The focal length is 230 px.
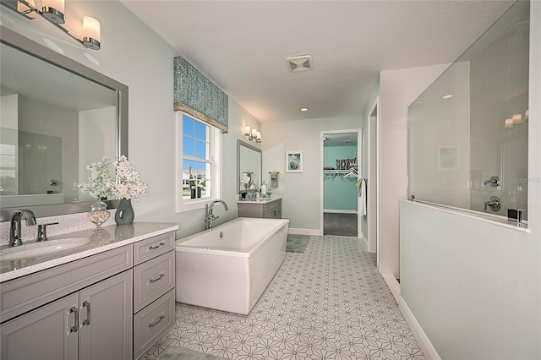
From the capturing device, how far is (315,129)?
5.14m

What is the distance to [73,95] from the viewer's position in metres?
1.55

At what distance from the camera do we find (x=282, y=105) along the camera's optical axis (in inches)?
166

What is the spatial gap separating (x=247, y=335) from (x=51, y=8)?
7.91 feet

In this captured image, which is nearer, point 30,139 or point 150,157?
point 30,139

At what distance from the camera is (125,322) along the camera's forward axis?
133cm

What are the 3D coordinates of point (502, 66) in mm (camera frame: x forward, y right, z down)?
(1284, 1269, -622)

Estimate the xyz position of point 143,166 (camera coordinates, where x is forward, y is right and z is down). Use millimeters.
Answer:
(2055, -1114, -115)

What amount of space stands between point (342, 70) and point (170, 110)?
6.85 feet

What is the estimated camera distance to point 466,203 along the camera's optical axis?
4.82 ft

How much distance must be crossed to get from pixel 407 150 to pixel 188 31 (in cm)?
252

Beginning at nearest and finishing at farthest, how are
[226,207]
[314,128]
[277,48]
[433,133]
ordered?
[433,133] → [277,48] → [226,207] → [314,128]

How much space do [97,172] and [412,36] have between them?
2.89 m

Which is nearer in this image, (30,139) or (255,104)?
(30,139)

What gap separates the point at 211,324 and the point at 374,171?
323cm

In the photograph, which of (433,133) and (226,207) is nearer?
(433,133)

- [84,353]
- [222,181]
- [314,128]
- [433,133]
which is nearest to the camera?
[84,353]

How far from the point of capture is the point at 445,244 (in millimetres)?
1407

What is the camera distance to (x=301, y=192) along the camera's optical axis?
5203mm

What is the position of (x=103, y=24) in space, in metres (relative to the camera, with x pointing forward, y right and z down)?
(1.70, -1.21, -1.13)

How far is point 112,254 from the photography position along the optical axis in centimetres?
125

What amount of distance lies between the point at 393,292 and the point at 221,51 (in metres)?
3.11

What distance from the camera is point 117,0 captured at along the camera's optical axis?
1785 mm
